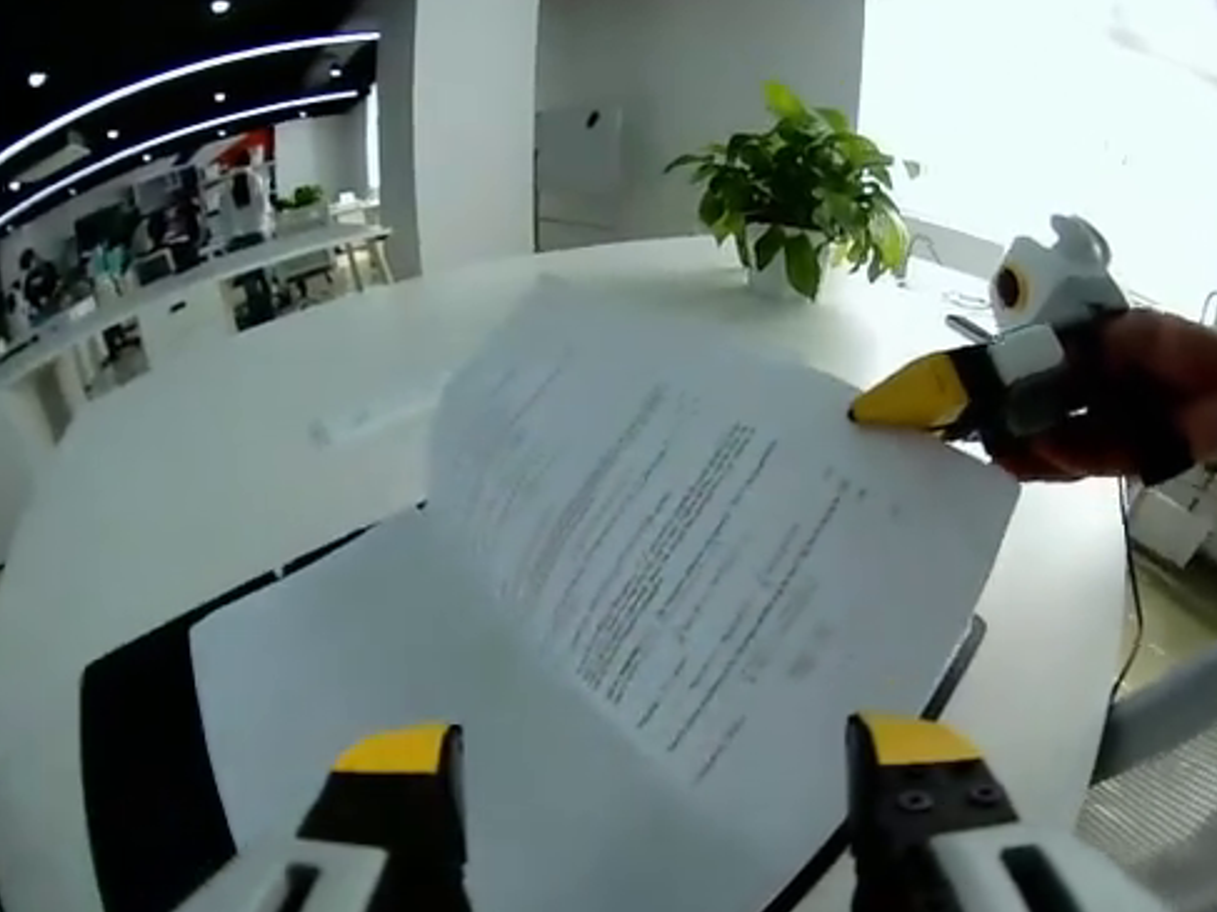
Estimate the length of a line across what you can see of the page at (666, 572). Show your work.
Actual span ~ 17.5 cm
Edge pixels: (583, 687), (814, 370)
Apparent span = sqrt((814 - 583)**2 + (687 - 370)**2) = 392 px
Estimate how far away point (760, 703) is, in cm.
18.7
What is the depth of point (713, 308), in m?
0.745
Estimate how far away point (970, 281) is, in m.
1.353
